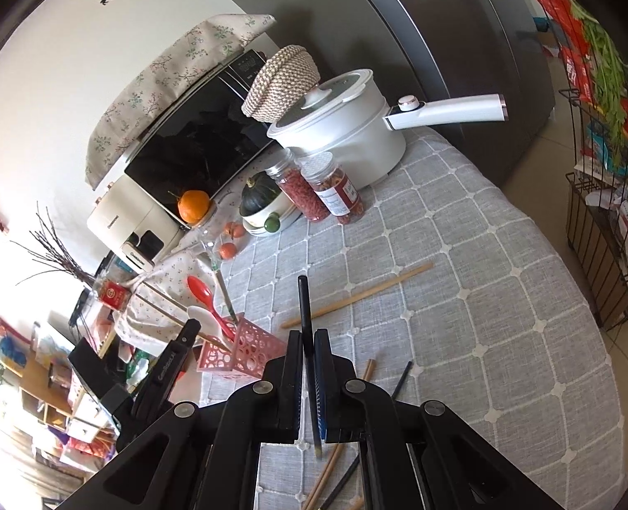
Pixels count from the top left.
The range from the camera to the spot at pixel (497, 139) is 19 inches.
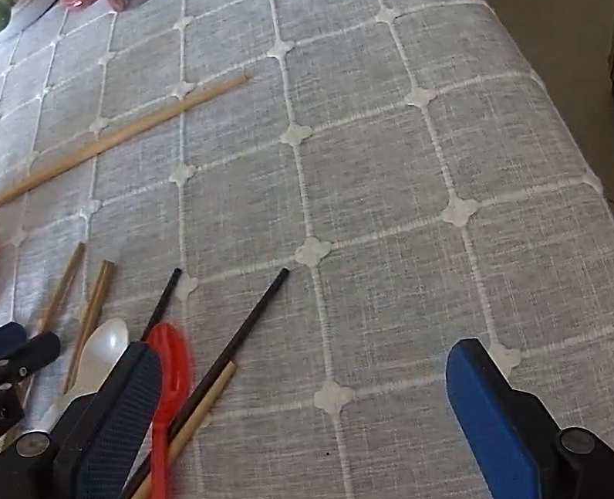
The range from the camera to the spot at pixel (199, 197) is 10 inches.
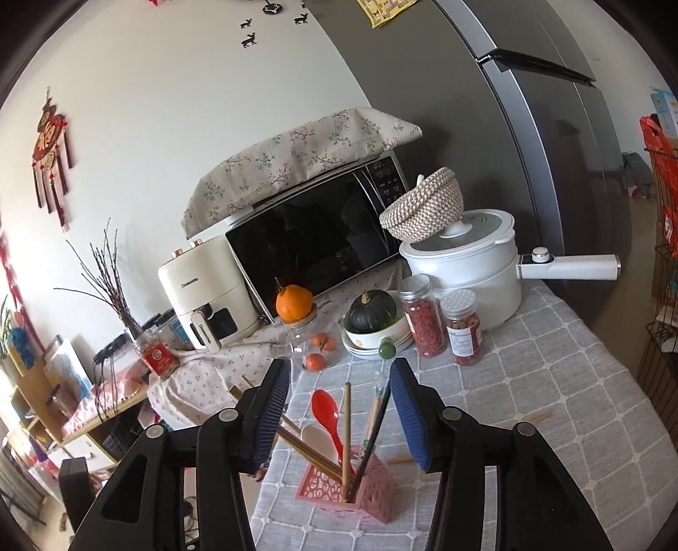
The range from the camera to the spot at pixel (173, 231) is 30 inches.
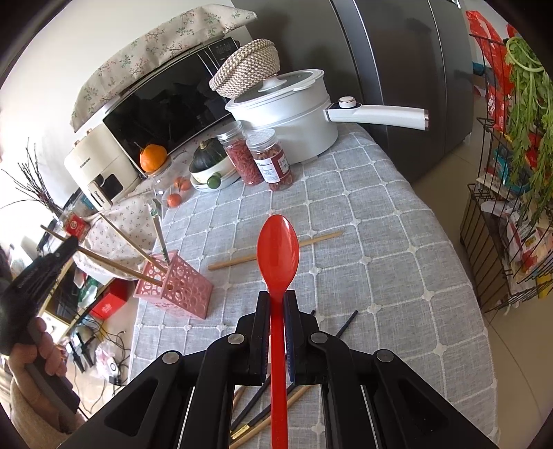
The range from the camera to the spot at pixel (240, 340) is 3 inches.
